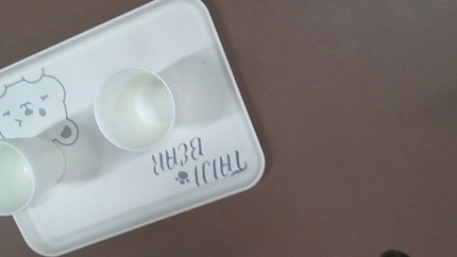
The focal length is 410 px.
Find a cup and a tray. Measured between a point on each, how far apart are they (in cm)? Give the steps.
Cup: pixel (7, 172), depth ≈ 43.1 cm
Tray: pixel (112, 191), depth ≈ 48.1 cm
Offset in the image plane ≈ 9.7 cm
Depth offset = 48.1 - 43.1 = 5.0 cm
Total distance = sqrt(offset in the image plane^2 + depth offset^2) = sqrt(9.7^2 + 5.0^2) = 10.9 cm
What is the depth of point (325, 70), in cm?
43.3
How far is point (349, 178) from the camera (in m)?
0.457
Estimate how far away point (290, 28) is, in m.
0.427
